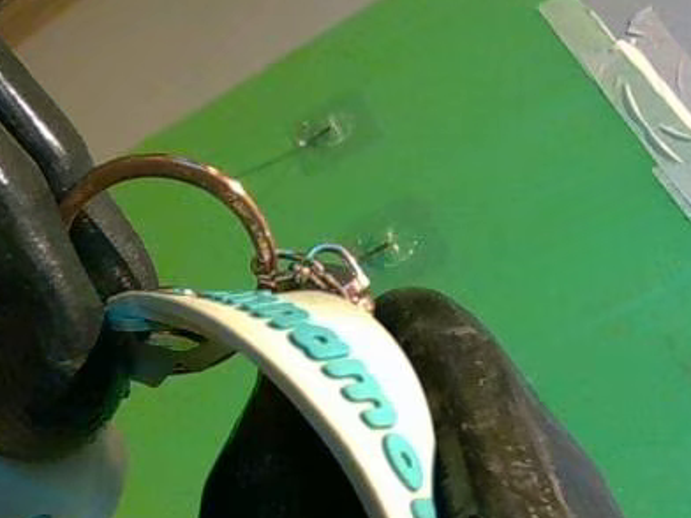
From the camera, how far is point (60, 453)?
=> about 8.3 centimeters
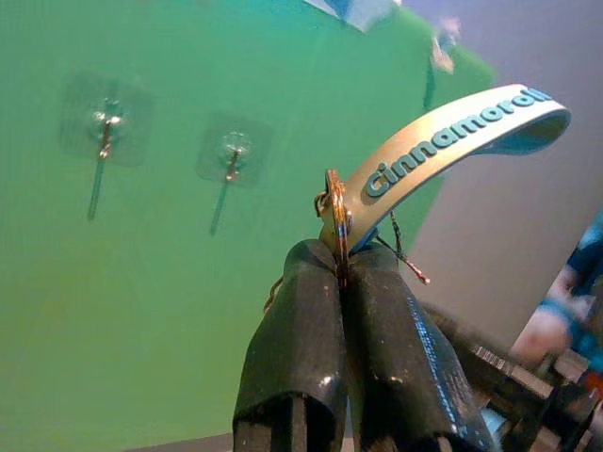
From the camera, how far is point (129, 227)?
=> about 30.7 centimeters
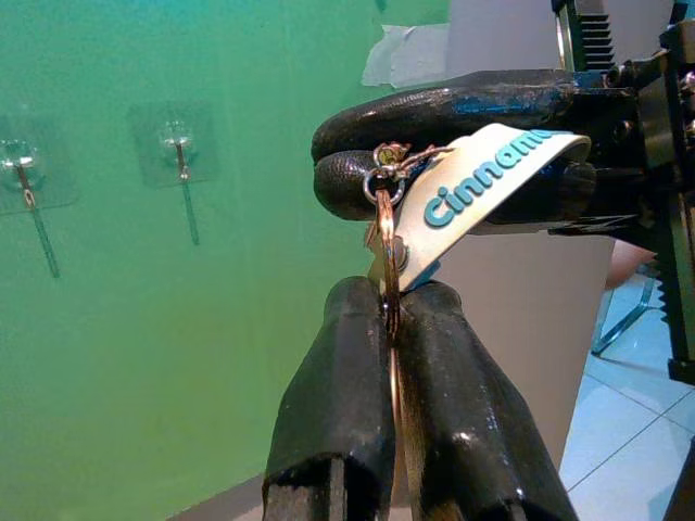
From the camera, how far is point (594, 231)?
=> about 13.1 centimeters
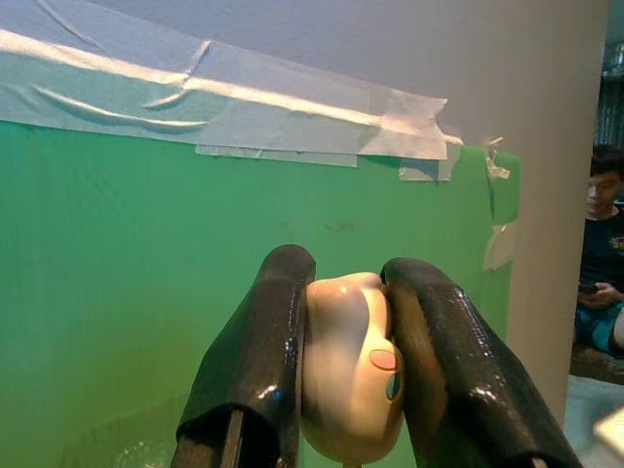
From the camera, how far is point (464, 152)?
=> about 35.6 centimeters
